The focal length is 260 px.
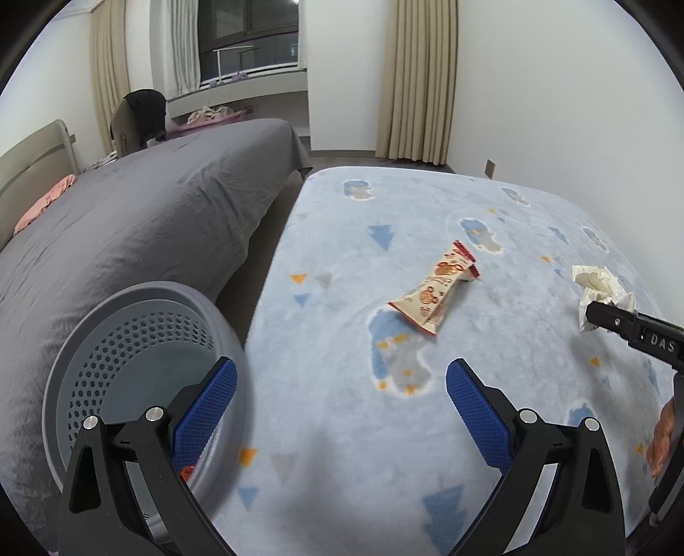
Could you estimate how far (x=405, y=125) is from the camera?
1.59 meters

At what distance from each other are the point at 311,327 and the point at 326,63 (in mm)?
2022

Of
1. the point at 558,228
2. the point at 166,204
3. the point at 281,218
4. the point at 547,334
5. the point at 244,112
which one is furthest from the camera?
the point at 244,112

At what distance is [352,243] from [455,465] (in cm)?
25.4

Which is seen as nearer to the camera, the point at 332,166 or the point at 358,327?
the point at 358,327

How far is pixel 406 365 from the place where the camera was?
0.20m

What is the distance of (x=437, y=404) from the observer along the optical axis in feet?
0.56

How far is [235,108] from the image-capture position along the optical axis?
2006 millimetres

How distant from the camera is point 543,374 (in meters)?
0.18

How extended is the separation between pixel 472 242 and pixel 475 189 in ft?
0.71

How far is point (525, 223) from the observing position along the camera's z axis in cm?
36.8

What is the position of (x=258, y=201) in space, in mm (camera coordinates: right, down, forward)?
(-274, -276, 792)

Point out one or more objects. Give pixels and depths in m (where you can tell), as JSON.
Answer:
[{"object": "grey perforated waste basket", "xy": [141, 364], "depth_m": 0.272}, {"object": "pink cloth", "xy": [47, 201]}, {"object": "dark grey cover", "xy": [141, 214], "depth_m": 0.376}]

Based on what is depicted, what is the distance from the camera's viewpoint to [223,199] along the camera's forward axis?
591mm

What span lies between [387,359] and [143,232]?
447 mm

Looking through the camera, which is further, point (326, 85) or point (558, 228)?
point (326, 85)

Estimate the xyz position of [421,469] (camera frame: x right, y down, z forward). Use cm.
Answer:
(5.2, 12.0, 13.6)

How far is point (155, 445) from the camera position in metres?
0.05
